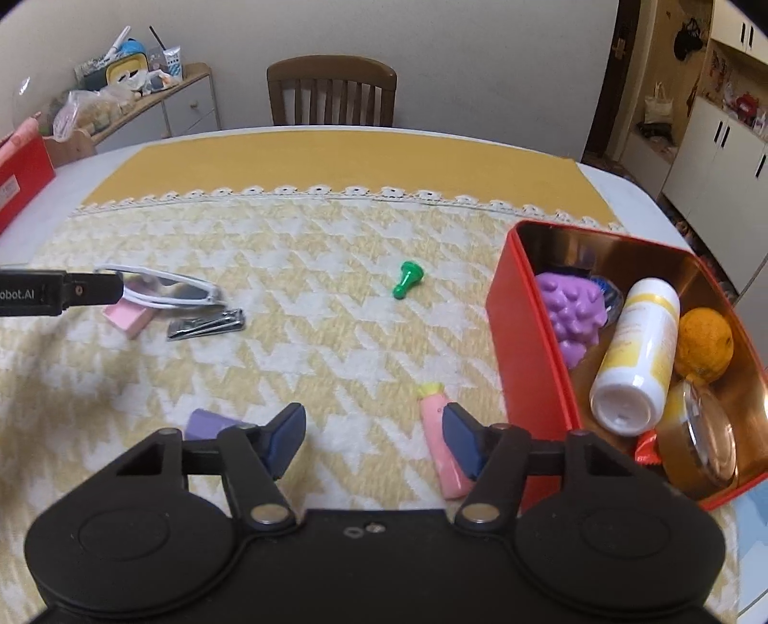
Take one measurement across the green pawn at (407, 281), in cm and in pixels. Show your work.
Physical size ≈ 2.7 cm
Edges: (402, 298), (415, 262)
Apparent size = √((415 − 402)² + (298 − 262)²) = 38 px
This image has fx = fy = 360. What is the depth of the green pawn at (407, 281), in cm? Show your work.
Distance from the camera = focal length × physical size ÷ apparent size = 360 × 2.7 ÷ 38 = 25.6 cm
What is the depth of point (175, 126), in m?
0.76
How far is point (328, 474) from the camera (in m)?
0.17
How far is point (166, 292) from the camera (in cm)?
24.1
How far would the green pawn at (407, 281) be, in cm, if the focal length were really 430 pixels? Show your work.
Distance from the camera = focal length × physical size ÷ apparent size = 430 × 2.7 ÷ 38 = 30.6 cm
